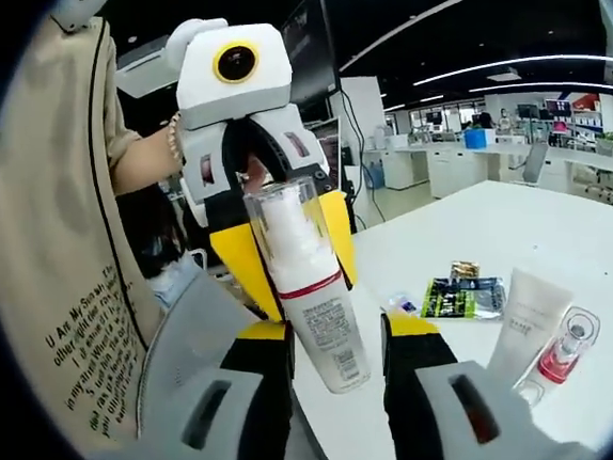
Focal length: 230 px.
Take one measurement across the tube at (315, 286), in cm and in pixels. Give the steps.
True size ≈ 2.6 cm
Opposite edges: (279, 298), (343, 277)
Size in the image = √((343 - 279)² + (298 - 277)²) = 67 px
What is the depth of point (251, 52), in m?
0.094
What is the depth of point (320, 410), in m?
0.209
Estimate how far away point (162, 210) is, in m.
0.575
